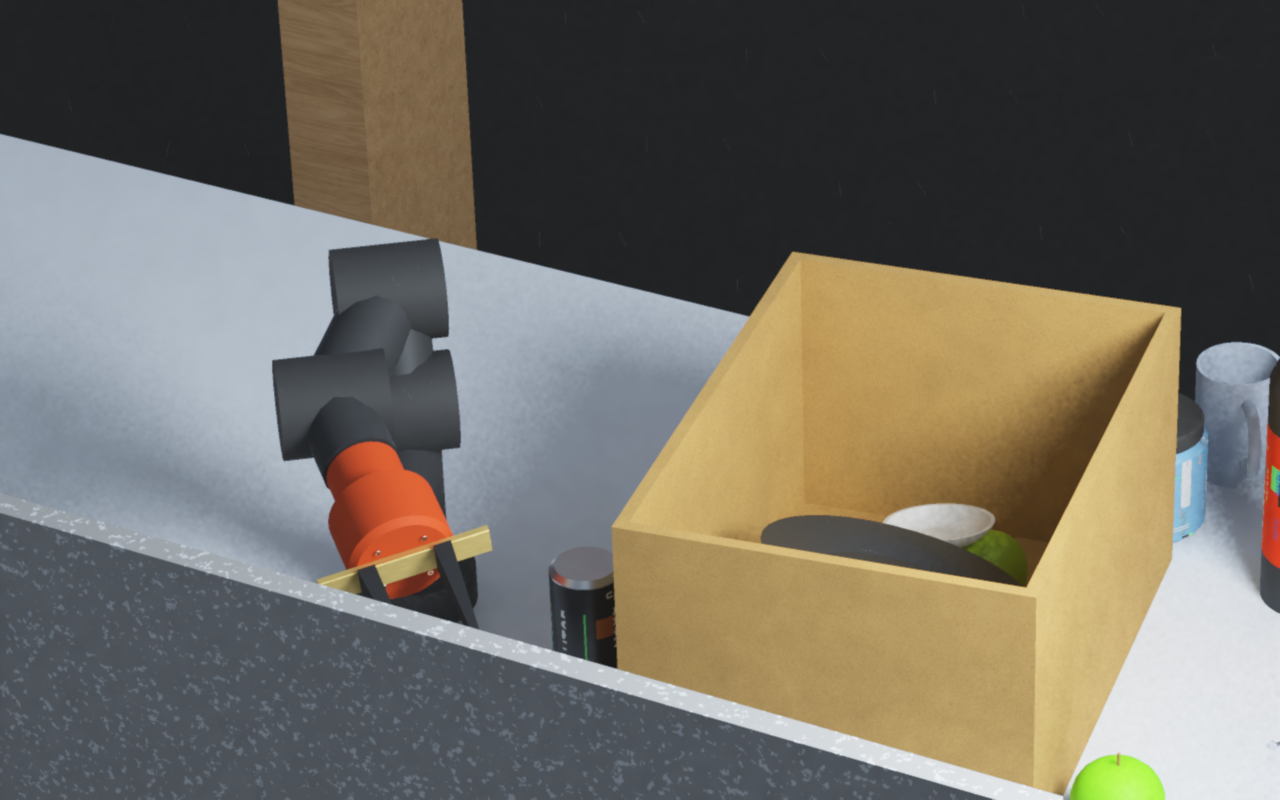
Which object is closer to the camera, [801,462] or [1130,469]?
[1130,469]

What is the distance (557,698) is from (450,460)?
795 millimetres

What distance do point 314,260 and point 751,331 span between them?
67.3 centimetres

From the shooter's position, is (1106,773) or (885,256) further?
(885,256)

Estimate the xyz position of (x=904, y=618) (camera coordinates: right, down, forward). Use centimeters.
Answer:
(17.8, 14.7, 302.1)

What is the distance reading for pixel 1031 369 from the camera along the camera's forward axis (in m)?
3.356

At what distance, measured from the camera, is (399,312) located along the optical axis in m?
3.260

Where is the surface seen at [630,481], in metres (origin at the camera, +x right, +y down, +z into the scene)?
(-0.007, 0.064, 3.529)

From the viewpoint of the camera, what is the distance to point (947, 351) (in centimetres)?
337.3

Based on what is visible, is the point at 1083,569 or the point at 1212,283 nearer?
the point at 1083,569

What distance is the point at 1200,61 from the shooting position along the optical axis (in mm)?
5972

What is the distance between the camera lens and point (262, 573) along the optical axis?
288.5 cm

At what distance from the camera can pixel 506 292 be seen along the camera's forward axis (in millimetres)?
3792

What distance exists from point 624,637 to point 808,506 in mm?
407

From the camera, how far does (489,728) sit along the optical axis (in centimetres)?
283.0

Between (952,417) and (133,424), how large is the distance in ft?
2.247

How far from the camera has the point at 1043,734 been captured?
3.061 metres
